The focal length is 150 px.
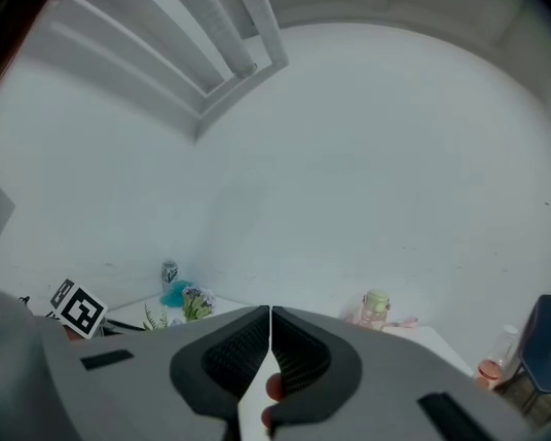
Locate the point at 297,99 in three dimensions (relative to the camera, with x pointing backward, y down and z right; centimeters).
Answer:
(-64.2, -57.6, 10.5)

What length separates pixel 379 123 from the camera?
0.529 meters

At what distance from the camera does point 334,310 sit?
0.533 metres

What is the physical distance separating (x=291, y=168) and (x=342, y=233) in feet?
1.083

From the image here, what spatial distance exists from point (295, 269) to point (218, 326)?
0.554m

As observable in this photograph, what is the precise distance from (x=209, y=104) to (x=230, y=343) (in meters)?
1.149

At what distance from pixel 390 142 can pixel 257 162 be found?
1.844ft

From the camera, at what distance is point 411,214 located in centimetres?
47.8

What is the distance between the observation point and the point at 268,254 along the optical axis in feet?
2.062

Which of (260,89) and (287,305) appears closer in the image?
(287,305)

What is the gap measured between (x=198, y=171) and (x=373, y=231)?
2.845 feet

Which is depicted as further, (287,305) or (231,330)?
(287,305)

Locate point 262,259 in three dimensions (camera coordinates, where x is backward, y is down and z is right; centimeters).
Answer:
(-63.5, 16.3, -5.4)

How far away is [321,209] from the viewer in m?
0.581

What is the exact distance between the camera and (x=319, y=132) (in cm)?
60.3

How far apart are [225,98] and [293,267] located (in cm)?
99.4

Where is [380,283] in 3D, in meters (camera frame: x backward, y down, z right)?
(-0.493, 0.229, 0.397)

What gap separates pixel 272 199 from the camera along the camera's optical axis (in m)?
0.640

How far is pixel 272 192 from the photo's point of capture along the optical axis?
0.643m

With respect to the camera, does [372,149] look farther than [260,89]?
No

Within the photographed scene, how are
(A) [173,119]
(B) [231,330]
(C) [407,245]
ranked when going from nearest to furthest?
(B) [231,330], (C) [407,245], (A) [173,119]

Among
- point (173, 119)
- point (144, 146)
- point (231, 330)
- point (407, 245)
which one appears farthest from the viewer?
point (173, 119)

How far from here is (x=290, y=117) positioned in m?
0.645
